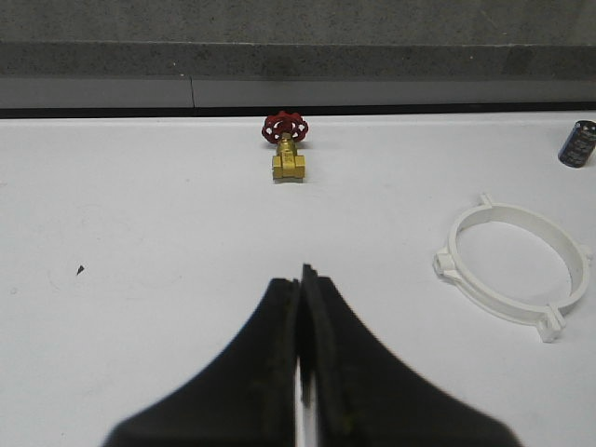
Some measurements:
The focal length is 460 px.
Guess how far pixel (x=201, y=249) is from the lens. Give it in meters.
0.415 meters
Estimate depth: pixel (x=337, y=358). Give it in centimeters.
7.9 centimeters
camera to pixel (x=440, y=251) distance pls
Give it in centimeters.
40.9 centimeters
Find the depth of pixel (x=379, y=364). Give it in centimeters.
7.7 centimeters
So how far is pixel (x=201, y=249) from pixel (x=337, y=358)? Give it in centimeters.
35.0 centimeters
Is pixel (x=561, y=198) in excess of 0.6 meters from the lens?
no
